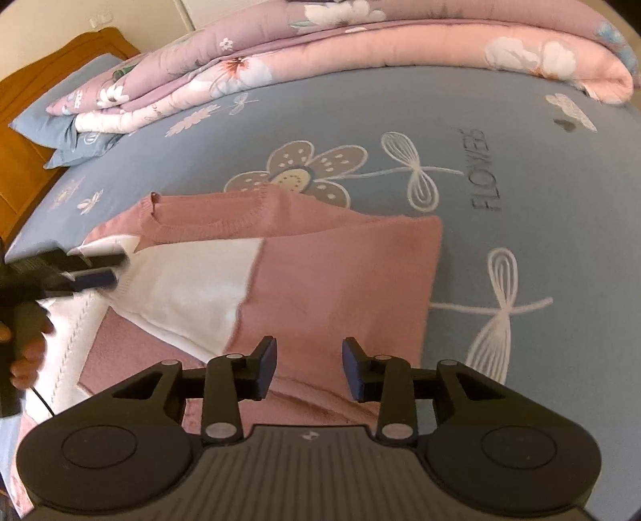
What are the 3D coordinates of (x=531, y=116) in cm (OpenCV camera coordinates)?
(31.3, -22.3, 28.8)

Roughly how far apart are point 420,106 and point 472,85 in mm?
133

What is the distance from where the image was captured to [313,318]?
212 millimetres

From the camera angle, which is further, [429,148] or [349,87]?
[349,87]

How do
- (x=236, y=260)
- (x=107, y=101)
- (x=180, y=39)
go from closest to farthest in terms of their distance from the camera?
(x=236, y=260) → (x=180, y=39) → (x=107, y=101)

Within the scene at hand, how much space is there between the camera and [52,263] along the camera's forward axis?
0.154m

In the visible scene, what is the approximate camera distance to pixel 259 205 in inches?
12.28

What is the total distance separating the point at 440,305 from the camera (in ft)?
0.637

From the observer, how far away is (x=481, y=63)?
392mm

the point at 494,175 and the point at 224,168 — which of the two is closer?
the point at 494,175

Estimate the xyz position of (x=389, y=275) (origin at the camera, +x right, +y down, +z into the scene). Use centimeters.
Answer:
(5.7, 0.1, 20.7)

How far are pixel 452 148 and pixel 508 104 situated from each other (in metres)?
0.176

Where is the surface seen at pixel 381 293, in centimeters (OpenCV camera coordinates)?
(5.0, 1.4, 20.3)

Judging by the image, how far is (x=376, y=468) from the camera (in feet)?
0.154

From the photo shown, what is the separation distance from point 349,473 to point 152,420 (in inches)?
1.80

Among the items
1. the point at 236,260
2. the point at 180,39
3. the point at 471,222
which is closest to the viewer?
the point at 471,222

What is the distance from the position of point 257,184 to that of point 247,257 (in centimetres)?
12.6

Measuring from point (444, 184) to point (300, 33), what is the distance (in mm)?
498

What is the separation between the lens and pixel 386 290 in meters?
0.202

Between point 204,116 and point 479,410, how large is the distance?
2.354ft

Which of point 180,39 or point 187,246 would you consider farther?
point 180,39

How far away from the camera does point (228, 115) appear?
1.758 feet

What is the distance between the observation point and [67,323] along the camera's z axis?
1.017ft
